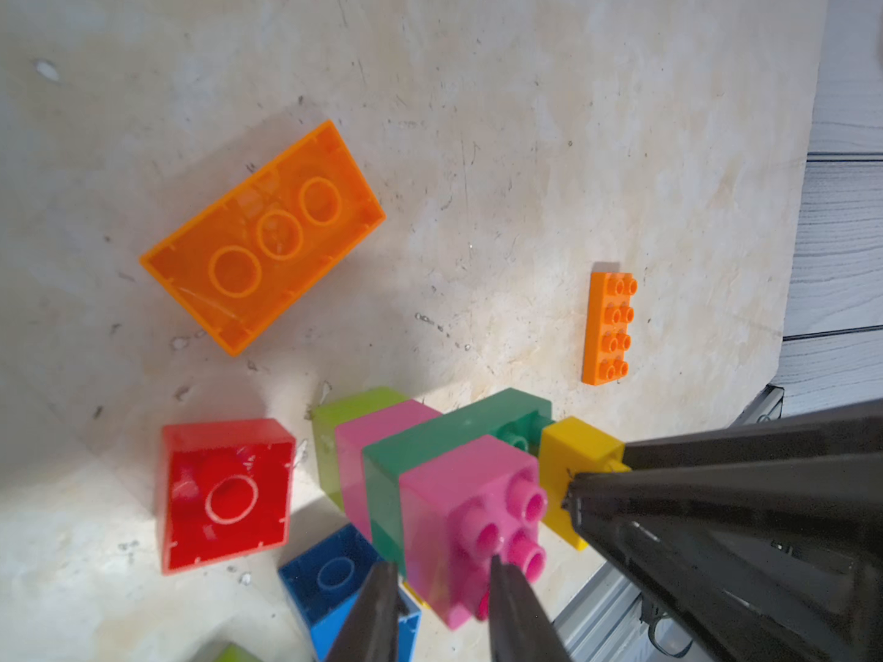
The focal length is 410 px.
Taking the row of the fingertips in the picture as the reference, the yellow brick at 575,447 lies above it.
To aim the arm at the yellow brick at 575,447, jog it 4.1 cm right and 1.0 cm up.
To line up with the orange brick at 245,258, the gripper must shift left.
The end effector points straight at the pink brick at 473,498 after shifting 0.9 cm right and 1.9 cm up.
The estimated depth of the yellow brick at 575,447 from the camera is 11.7 cm.
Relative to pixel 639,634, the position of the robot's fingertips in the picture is higher.
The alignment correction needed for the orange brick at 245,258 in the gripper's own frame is 5.1 cm left and 5.7 cm up.
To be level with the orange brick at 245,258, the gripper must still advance 4.8 cm.
